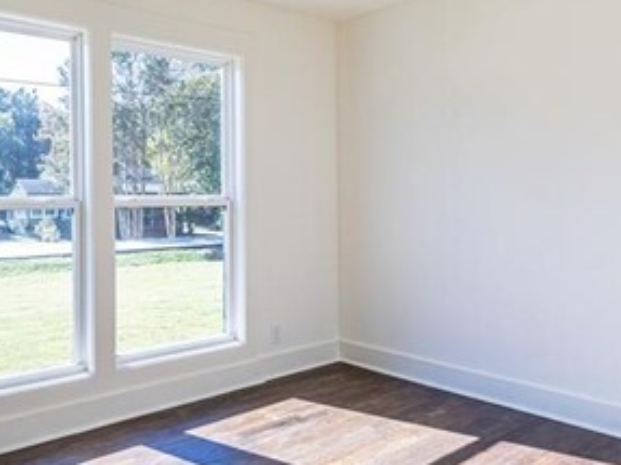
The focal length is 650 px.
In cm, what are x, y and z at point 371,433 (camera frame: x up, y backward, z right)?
(-105, -348, 30)

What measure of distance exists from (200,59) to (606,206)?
98.4 inches

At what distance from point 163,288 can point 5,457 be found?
1.30 metres

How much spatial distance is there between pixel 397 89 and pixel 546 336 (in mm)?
1843

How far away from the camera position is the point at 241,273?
14.1 feet

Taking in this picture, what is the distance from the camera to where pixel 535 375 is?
388 cm

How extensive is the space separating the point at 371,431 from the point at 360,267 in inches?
59.4

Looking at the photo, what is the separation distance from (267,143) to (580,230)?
6.51 ft

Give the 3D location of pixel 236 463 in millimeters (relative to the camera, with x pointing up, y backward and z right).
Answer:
(-1079, -3042, -355)

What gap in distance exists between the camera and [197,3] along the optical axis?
12.8ft

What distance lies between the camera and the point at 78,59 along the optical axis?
342 cm

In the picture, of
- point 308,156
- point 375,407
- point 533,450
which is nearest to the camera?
point 533,450

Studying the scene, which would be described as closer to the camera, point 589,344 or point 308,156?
point 589,344

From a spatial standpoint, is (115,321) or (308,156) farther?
(308,156)

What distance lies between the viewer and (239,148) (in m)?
4.26

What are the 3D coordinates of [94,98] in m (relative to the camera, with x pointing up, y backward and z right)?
(0.73, -3.41, -1.19)

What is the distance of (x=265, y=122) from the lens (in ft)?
14.3

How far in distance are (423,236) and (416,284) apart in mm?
326

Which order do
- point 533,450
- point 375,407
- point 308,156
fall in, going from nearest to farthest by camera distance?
1. point 533,450
2. point 375,407
3. point 308,156

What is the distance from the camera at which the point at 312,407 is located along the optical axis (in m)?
3.88

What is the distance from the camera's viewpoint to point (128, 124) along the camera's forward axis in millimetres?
3724

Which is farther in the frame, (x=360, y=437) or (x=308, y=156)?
(x=308, y=156)

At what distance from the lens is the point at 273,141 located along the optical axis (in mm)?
4435
